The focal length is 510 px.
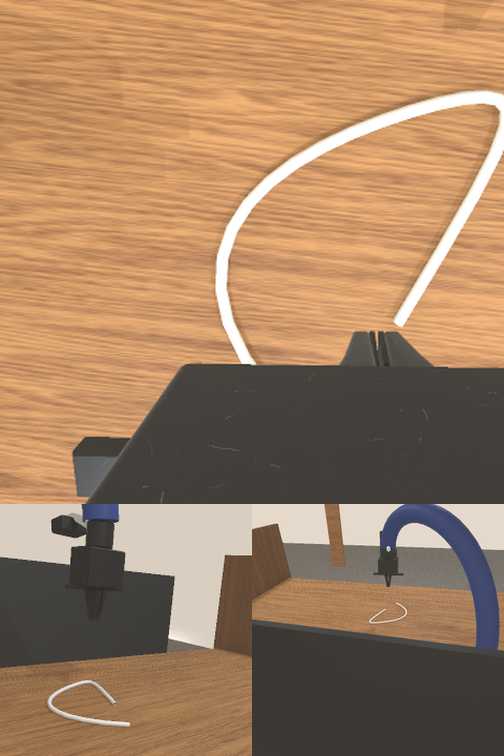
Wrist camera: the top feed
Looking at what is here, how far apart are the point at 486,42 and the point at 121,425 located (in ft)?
1.00

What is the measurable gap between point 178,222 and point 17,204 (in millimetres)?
91

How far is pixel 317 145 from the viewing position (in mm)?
263

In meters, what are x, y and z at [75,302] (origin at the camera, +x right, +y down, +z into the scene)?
(-0.102, 0.029, 0.316)

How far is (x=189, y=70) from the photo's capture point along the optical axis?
0.27 m

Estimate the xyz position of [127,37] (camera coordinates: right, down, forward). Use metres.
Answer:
(-0.062, -0.111, 0.273)

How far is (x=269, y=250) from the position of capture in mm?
287

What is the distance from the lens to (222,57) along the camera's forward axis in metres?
0.27

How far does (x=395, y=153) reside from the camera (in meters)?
0.26

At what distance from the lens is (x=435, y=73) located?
248mm

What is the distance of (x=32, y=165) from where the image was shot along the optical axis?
30.0 cm

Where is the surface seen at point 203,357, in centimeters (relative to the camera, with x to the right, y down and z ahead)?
(-2.8, 6.3, 31.1)

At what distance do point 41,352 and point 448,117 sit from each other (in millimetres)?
274

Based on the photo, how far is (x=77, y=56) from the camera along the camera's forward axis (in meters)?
0.28

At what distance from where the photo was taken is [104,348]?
32.1cm
